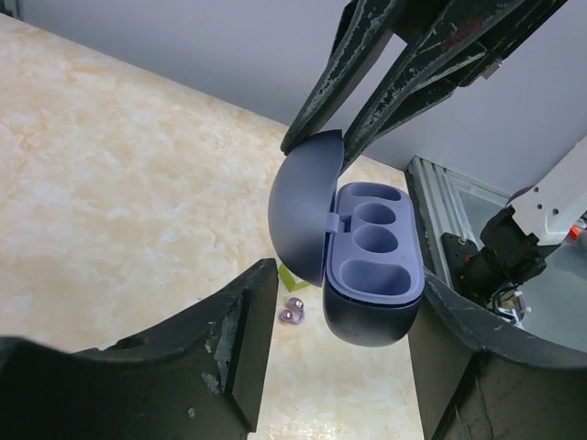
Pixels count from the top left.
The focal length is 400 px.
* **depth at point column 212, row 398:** 0.075 m
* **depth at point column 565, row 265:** 0.732 m
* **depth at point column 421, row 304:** 0.104 m
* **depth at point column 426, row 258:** 0.609 m
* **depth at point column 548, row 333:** 0.578 m
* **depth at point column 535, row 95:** 0.692 m
